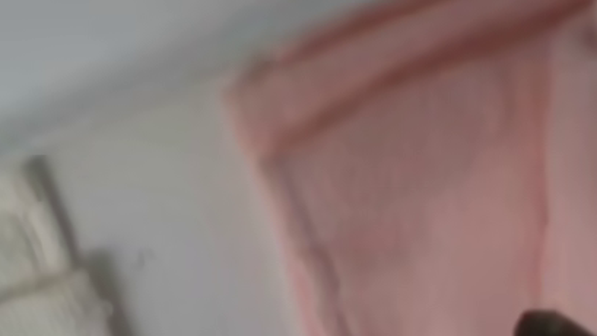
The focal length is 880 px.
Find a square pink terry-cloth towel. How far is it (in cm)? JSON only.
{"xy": [391, 130], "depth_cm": 18.2}
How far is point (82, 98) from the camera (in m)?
0.173
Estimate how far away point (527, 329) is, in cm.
11.5
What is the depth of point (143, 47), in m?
0.171
